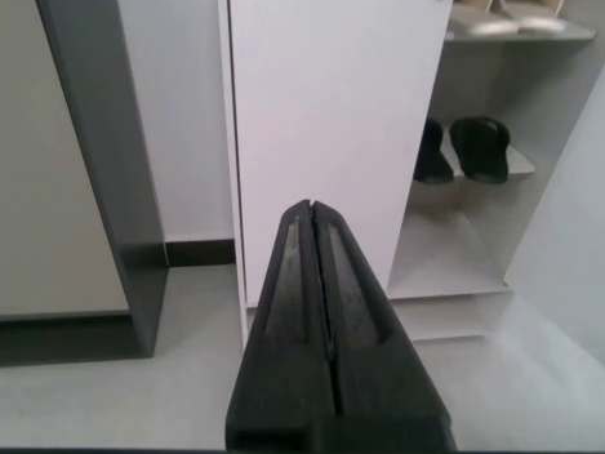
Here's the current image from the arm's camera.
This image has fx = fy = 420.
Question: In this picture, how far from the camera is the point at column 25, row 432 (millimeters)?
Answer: 665 mm.

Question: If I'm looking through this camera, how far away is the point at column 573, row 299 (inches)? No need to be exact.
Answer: 26 in.

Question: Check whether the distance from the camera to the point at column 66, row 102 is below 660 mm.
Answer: Yes.

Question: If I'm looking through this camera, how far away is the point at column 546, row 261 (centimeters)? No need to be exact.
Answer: 69 cm.

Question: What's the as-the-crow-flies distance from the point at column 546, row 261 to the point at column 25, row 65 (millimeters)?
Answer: 754 mm.

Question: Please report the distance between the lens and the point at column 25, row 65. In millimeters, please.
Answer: 431 mm.

